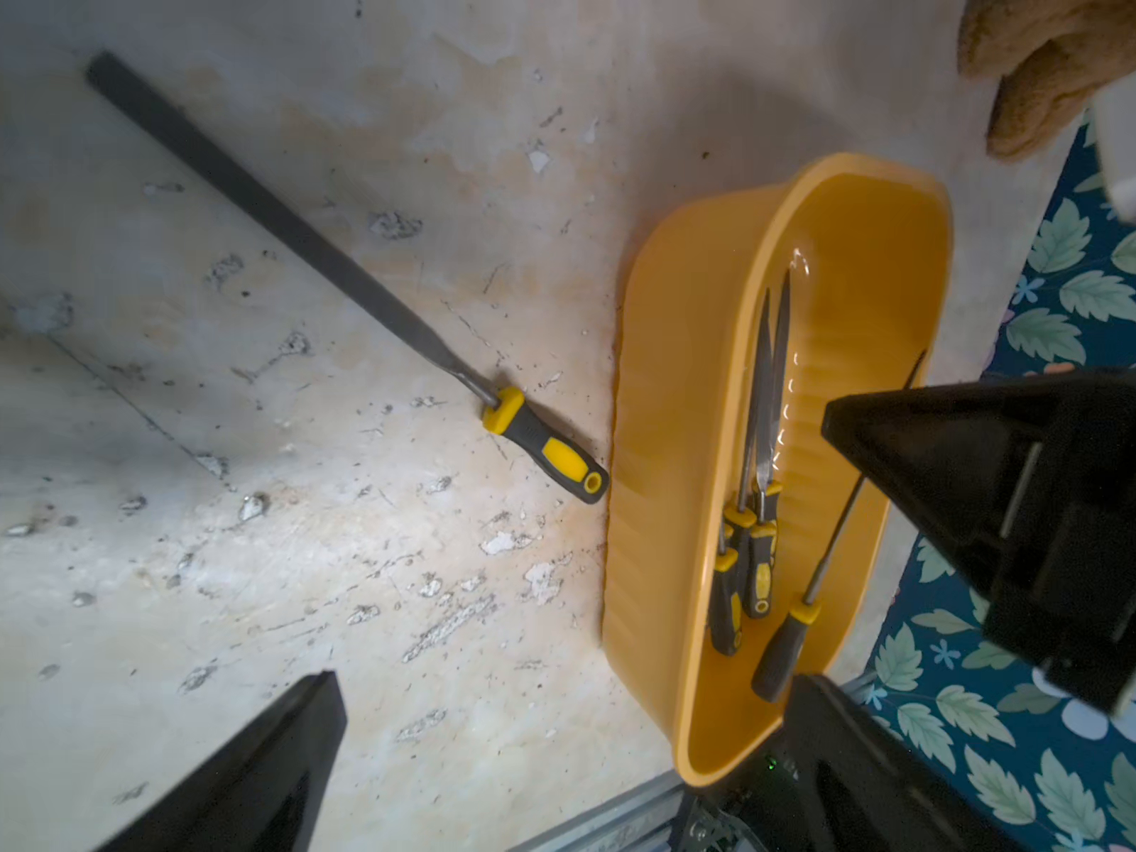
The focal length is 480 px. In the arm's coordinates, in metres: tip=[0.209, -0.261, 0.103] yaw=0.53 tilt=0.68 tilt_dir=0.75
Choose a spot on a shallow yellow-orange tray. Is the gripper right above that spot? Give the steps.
Shallow yellow-orange tray: at (681, 339)
Where the gripper would land: (410, 512)
Gap right in the image ~ 0.083 m
Gap up in the image ~ 0.053 m
Image right, in the arm's axes = (cos(yaw), sin(yaw)) = (cos(0.53), sin(0.53)) = (0.863, 0.506)
Image up, in the arm's axes = (-sin(yaw), cos(yaw)) = (-0.506, 0.863)
Move = gap right * image right + gap up * image up = 0.083 * (0.863, 0.506) + 0.053 * (-0.506, 0.863) = (0.045, 0.088) m
New position = tip + move = (0.209, -0.261) + (0.045, 0.088) = (0.254, -0.173) m
Distance to move = sqrt(0.045**2 + 0.088**2) = 0.099 m
Lined up (within 0.02 m)? 0.099 >= 0.02, so no
